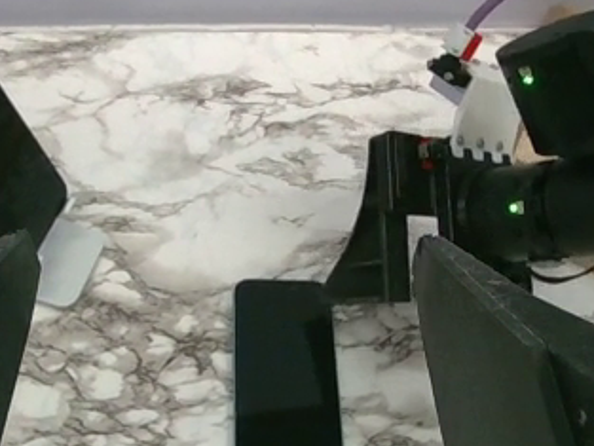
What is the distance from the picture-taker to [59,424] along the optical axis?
47.5cm

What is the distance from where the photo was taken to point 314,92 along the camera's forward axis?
0.673m

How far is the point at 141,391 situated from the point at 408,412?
180mm

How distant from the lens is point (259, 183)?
0.606 meters

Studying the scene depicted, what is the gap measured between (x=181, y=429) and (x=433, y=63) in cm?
28.7

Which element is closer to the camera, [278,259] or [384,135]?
[384,135]

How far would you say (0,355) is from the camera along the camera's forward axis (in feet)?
0.426

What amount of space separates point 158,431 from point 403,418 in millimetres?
163

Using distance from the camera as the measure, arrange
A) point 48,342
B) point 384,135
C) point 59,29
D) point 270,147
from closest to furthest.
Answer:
point 384,135 < point 48,342 < point 270,147 < point 59,29

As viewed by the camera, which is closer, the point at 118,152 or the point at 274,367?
the point at 274,367

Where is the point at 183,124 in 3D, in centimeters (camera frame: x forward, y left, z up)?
(62.9, 9.8, 8.5)

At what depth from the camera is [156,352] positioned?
512 millimetres

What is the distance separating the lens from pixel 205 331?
1.726 feet

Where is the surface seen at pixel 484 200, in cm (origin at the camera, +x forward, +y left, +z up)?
(43.1, -10.7, 1.4)

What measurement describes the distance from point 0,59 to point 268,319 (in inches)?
13.46

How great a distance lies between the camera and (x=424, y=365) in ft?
1.767

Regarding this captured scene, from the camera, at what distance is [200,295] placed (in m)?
0.542

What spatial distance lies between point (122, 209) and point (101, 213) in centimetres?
1.6

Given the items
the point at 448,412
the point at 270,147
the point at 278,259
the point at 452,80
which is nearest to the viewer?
the point at 448,412

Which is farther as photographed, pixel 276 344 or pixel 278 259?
pixel 278 259

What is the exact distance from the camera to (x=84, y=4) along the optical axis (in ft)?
2.187

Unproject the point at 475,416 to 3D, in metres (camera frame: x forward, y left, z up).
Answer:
(0.116, -0.027, -0.029)

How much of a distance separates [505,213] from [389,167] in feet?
0.227
